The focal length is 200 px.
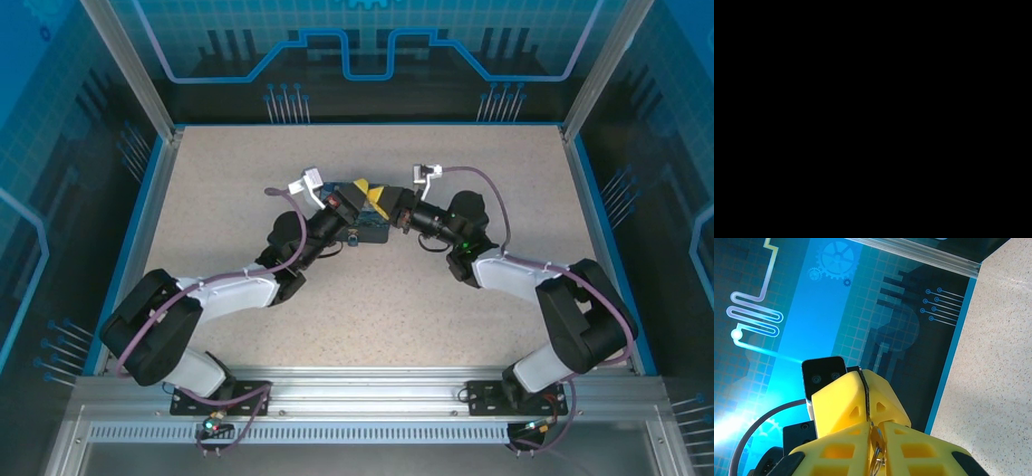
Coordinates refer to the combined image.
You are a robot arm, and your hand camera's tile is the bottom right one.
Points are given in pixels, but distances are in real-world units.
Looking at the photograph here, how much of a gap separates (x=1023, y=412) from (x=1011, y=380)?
0.225ft

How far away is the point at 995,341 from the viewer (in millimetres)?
447

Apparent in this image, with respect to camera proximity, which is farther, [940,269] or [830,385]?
[940,269]

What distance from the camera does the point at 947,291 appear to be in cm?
72.4

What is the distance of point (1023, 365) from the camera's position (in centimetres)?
34.6

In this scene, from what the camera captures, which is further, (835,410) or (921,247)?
(921,247)

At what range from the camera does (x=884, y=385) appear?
0.114m

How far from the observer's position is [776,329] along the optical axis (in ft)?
2.306

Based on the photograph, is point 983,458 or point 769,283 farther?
point 769,283

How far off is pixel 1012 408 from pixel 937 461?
36.8cm

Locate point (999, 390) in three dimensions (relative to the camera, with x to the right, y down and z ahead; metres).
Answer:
(0.253, 0.064, 0.390)

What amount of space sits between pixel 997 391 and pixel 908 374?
35.8 centimetres

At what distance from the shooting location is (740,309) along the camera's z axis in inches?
27.31

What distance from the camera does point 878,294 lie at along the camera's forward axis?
2.360 ft

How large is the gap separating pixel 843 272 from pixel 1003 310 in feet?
1.744

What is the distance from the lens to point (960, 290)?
724 mm

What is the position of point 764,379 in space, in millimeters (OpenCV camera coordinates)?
(-399, 73, 705)
